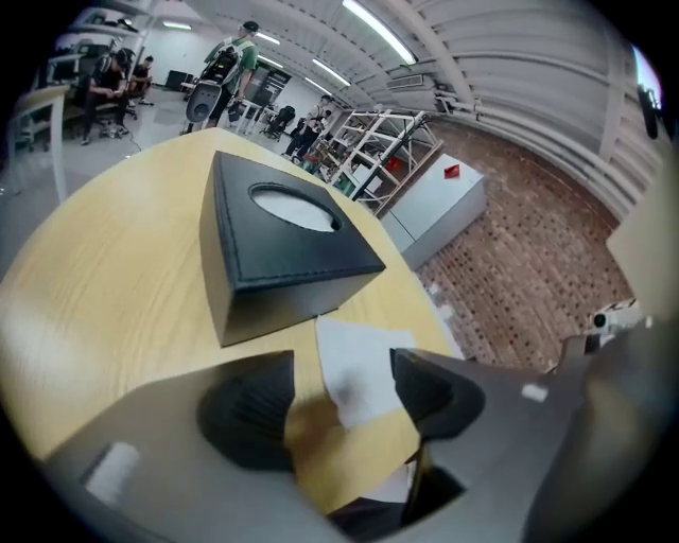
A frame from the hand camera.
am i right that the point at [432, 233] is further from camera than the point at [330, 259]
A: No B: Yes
B
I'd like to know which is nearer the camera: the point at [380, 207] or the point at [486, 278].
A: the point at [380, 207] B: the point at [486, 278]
B
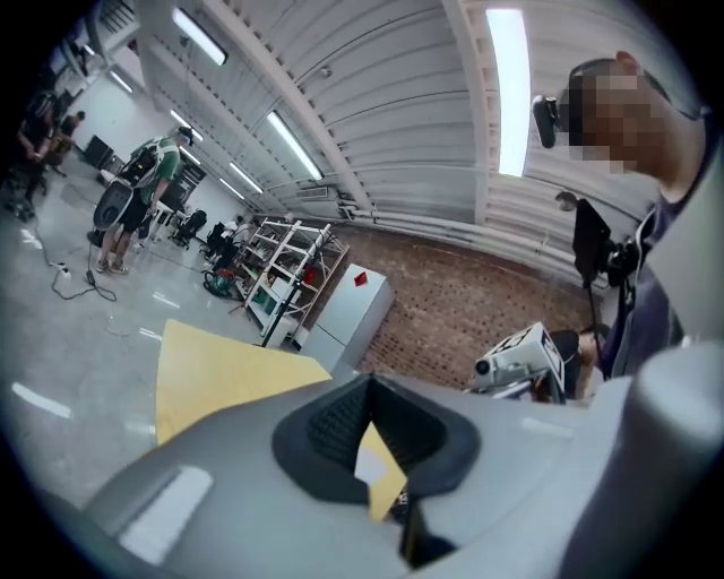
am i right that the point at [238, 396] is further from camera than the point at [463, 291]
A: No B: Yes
A
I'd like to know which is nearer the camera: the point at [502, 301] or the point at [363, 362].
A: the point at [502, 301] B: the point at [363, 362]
A
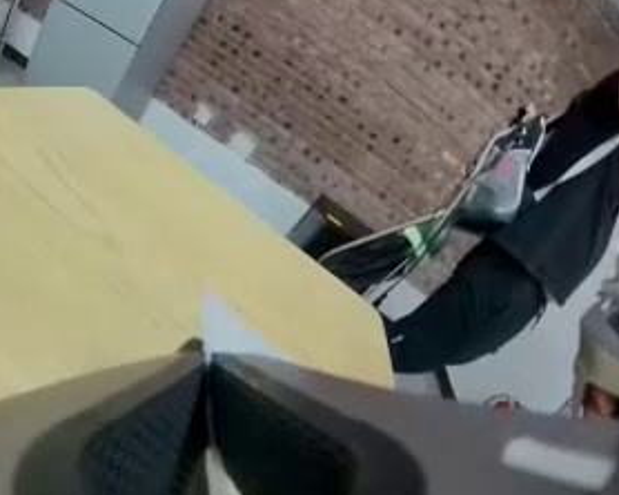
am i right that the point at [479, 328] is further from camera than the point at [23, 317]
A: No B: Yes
B
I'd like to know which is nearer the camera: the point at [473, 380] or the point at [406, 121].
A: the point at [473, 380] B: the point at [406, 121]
B
